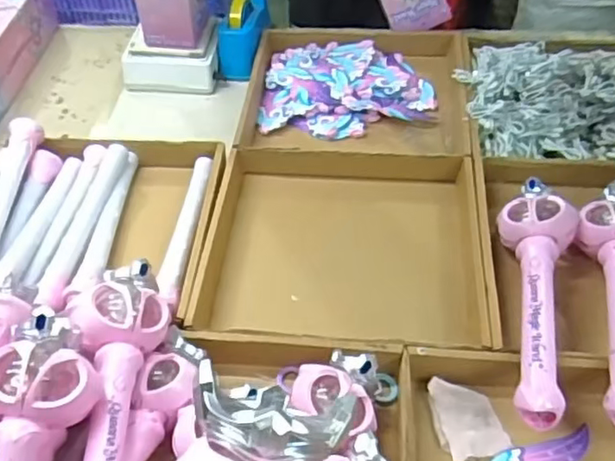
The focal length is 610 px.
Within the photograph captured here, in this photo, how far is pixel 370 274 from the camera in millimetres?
854

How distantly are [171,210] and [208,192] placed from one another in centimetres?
7.8

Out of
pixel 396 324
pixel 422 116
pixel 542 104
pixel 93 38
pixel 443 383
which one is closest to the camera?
pixel 443 383

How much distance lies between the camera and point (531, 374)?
2.226 feet

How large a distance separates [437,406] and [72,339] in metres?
0.420

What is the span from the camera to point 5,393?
1.897ft

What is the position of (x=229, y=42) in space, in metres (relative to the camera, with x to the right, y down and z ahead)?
(-0.145, -0.349, 1.130)

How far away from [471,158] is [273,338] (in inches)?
16.86

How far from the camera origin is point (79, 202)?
927 millimetres

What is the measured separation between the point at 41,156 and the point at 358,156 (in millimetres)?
509

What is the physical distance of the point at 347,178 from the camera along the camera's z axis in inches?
36.49

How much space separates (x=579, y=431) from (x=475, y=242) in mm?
261

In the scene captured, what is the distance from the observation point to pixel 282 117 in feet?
3.529

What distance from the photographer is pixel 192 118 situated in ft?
3.693

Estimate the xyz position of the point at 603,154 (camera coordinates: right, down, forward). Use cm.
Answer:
(46.3, -11.8, 96.5)

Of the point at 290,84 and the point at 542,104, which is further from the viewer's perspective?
the point at 290,84

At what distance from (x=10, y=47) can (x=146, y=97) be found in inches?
10.39

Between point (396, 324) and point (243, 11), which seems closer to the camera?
point (396, 324)

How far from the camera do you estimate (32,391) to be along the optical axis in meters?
0.572

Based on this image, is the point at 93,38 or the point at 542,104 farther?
the point at 93,38

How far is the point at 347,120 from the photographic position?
1.073 meters

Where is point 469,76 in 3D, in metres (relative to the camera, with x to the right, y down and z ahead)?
(0.273, -0.260, 1.034)

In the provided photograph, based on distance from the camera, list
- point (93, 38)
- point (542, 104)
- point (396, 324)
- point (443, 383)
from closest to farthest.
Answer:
point (443, 383)
point (396, 324)
point (542, 104)
point (93, 38)
